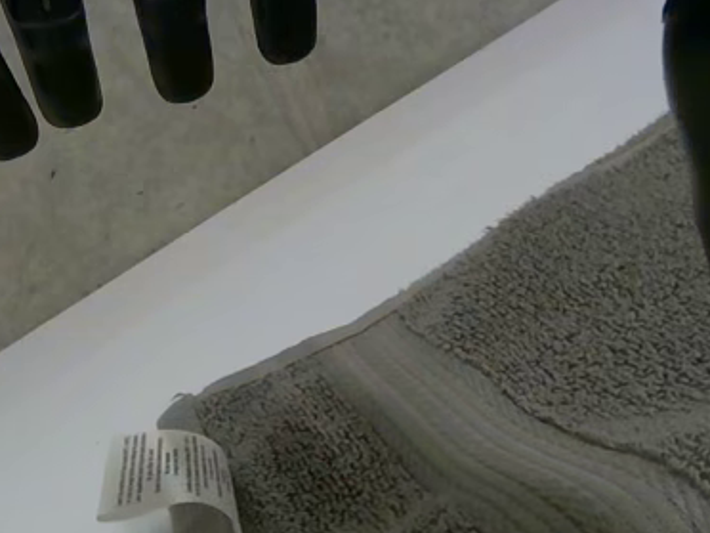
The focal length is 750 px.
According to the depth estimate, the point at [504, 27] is 74.9 cm from the camera.
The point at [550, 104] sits 48.3 cm from the camera.
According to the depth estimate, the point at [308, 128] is 68.4 cm from the camera.
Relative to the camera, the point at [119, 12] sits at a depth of 60.0 cm.
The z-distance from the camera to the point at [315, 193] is 55.7 cm.
